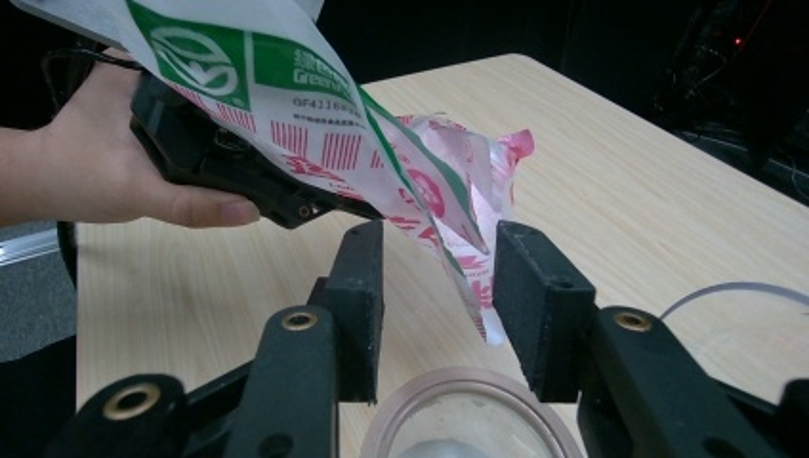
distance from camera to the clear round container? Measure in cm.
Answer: 16.9
